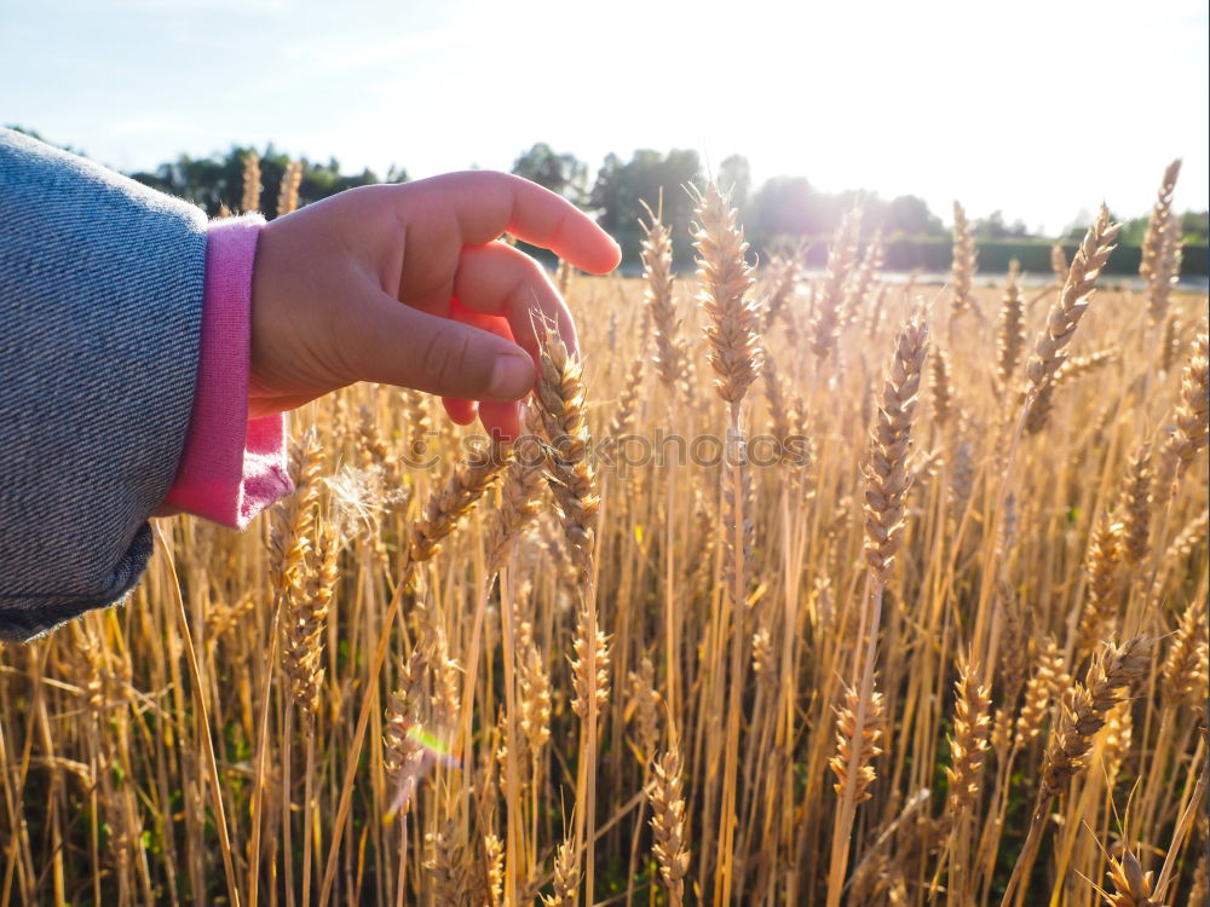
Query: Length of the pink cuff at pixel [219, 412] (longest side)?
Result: ~8.5 centimetres
